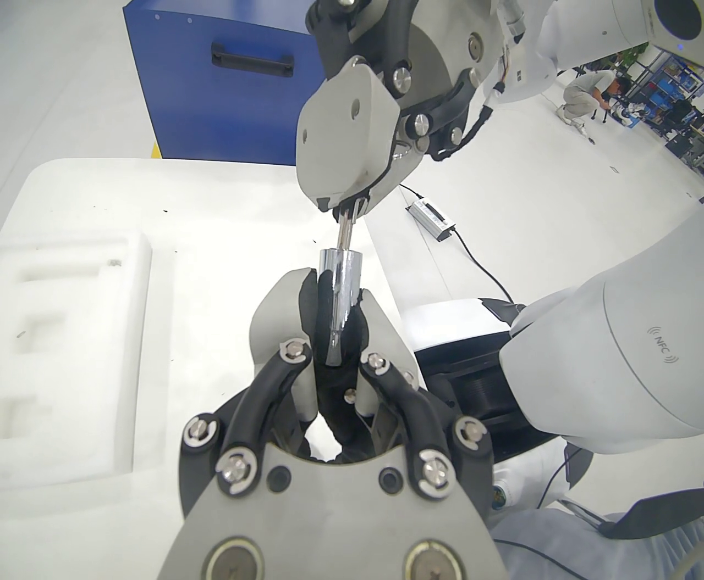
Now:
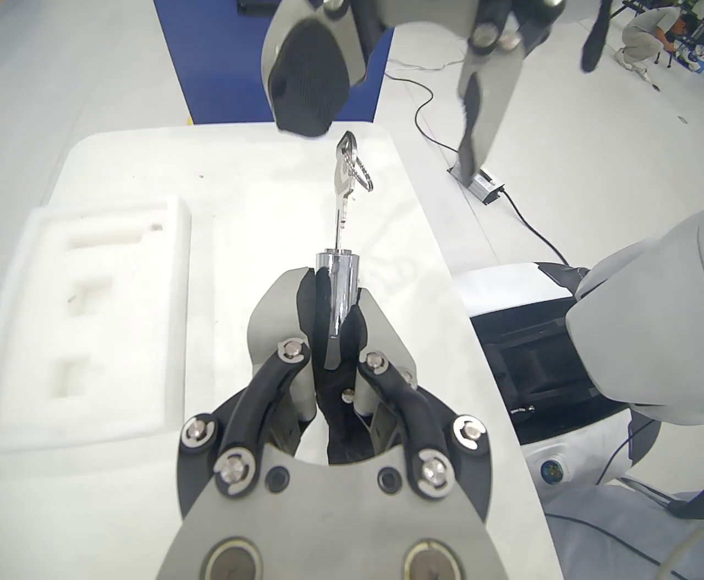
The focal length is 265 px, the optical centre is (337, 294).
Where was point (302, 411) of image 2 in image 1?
on the gripper
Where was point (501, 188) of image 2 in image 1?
[453, 227]
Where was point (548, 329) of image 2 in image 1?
[491, 360]
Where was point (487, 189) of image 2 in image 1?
[440, 228]
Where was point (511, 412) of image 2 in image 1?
hidden
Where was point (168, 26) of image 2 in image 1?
[142, 65]
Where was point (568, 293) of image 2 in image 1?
[507, 327]
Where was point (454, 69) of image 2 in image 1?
hidden
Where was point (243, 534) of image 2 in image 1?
on the gripper
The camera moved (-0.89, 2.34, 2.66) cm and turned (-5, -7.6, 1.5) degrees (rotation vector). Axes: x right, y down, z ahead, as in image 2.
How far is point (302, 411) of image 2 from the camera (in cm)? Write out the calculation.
Match in image 1: it moves with the camera, so can't triangulate
Estimated depth ~ 9.6 cm
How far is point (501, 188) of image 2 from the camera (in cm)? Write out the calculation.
Match in image 1: (453, 227)
Lens distortion: small
Without the rotation = (453, 227) rotated by (5, 7.6, -1.5) degrees = (500, 192)
Parallax in y = 192 - 188 = 4 px, too small to triangulate
Estimated depth ~ 134.4 cm
